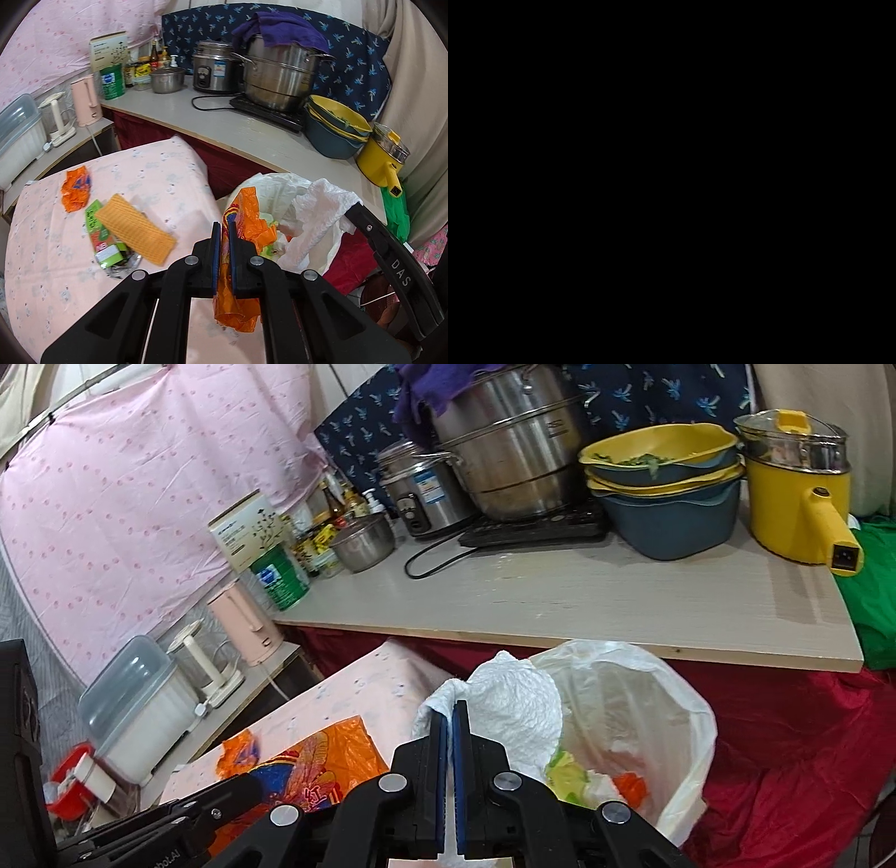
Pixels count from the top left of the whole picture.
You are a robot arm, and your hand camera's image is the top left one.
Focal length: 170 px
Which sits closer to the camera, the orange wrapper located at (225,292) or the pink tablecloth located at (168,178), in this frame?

orange wrapper

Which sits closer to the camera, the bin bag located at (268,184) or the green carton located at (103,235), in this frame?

green carton

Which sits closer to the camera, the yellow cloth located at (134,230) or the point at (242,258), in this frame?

point at (242,258)

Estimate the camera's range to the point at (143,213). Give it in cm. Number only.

31.8

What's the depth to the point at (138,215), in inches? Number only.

10.3

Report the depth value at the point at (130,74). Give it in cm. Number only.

79.0

